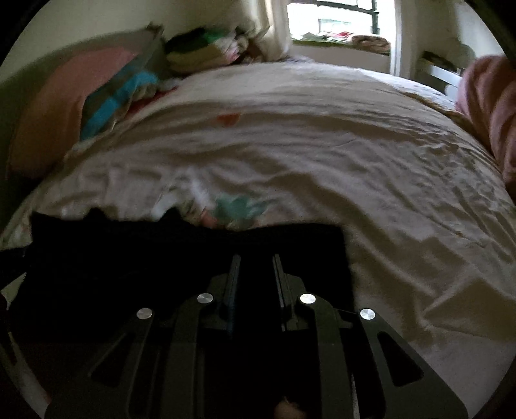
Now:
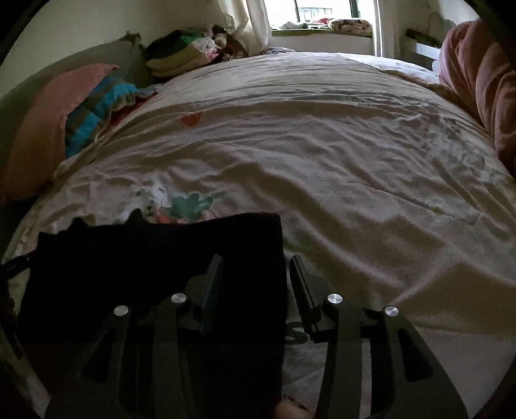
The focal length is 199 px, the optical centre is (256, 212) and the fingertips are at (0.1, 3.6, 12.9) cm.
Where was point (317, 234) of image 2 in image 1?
[371, 247]
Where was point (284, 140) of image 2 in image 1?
[329, 155]
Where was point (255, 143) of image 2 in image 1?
[302, 154]
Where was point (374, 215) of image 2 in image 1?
[415, 234]
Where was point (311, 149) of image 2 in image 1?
[355, 167]
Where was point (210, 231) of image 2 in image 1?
[276, 236]
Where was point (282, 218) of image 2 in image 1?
[342, 231]
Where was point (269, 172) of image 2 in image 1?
[323, 185]
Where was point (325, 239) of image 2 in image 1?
[378, 253]
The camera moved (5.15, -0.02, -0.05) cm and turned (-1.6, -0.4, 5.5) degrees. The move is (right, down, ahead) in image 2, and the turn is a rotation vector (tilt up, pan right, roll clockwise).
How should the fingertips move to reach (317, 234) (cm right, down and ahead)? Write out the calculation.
In image 1: (371, 247)
Lens distortion: too large to triangulate
Estimated depth ≈ 13.9 cm
Right of the camera ≈ 4.5 cm
Down from the camera ≈ 1.6 cm
From the fingertips = (right, down, depth) − fingertips = (4.5, 1.6, 13.9) − (0.1, 3.6, 12.9) = (4.4, -2.0, 1.0) cm
Would the fingertips close on that exact spot? maybe
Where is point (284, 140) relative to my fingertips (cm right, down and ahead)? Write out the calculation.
In image 1: (329, 155)
Lens distortion: too large to triangulate
Estimated depth ≈ 22.5 cm
Right of the camera ≈ 3.3 cm
Down from the camera ≈ -8.6 cm
From the fingertips = (right, down, depth) − fingertips = (3.3, -8.6, 22.5) − (0.1, 3.6, 12.9) = (3.2, -12.2, 9.6) cm
Would the fingertips close on that exact spot? no
